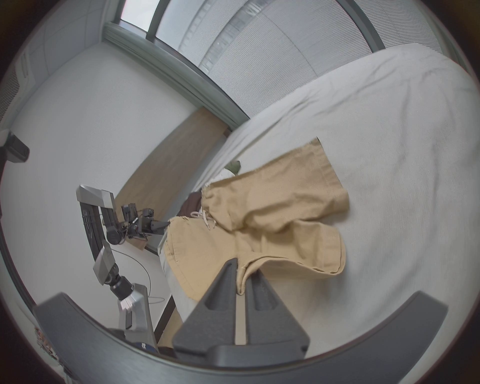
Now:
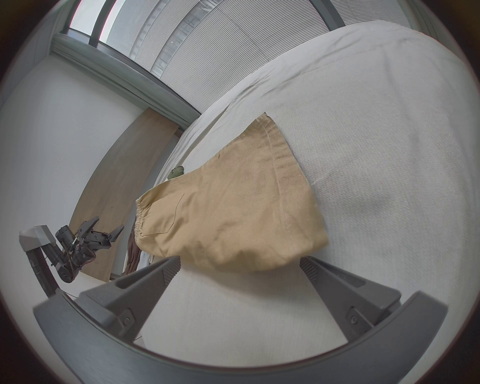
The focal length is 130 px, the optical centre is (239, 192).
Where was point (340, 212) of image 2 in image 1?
[353, 191]
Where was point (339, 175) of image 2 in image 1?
[356, 174]
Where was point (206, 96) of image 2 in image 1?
[253, 101]
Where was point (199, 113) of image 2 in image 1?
[248, 117]
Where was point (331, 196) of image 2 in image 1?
[350, 184]
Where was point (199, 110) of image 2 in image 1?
[247, 113]
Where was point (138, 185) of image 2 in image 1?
[188, 172]
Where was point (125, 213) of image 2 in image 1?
[173, 194]
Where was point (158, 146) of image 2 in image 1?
[208, 142]
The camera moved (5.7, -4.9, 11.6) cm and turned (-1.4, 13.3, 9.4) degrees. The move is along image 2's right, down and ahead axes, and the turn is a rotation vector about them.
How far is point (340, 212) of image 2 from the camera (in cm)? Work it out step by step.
Same point in image 1: (353, 191)
Lens distortion: too large to triangulate
Depth by eye: about 8.7 cm
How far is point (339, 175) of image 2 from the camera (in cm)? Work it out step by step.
Same point in image 1: (356, 174)
Lens distortion: too large to triangulate
Depth by eye: about 9.9 cm
